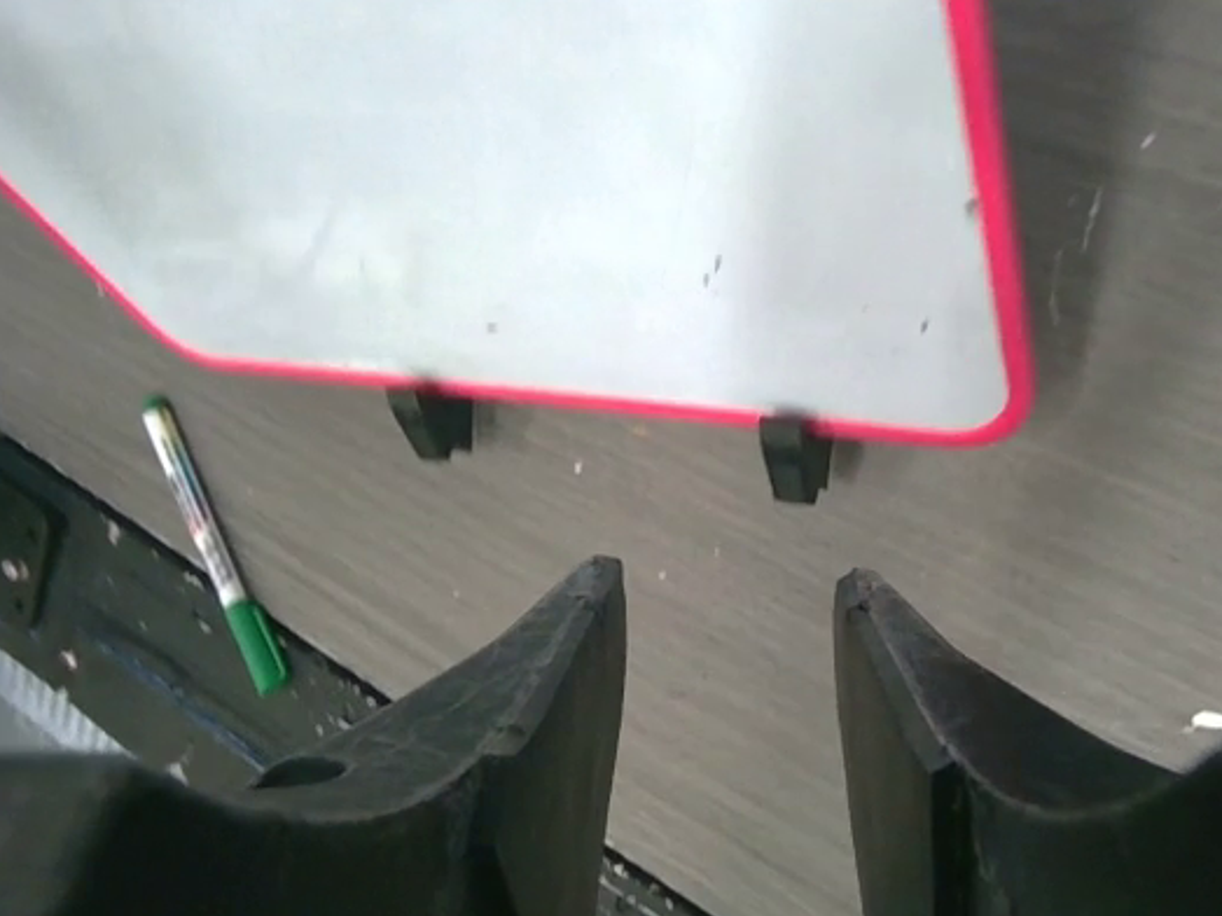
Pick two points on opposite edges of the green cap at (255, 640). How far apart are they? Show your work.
Actual size ≈ 3.9 cm
Edge pixels: (241, 603), (275, 688)
Apparent size = √((275 − 241)² + (688 − 603)²) = 92 px
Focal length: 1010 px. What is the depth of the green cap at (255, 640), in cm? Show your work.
Depth = focal length × actual size / apparent size = 1010 × 3.9 / 92 = 42.8 cm
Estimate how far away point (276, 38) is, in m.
0.233
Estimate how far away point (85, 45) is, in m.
0.265
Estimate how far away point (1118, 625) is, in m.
0.292
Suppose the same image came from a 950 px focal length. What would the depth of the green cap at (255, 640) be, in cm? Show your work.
Depth = focal length × actual size / apparent size = 950 × 3.9 / 92 = 40.3 cm
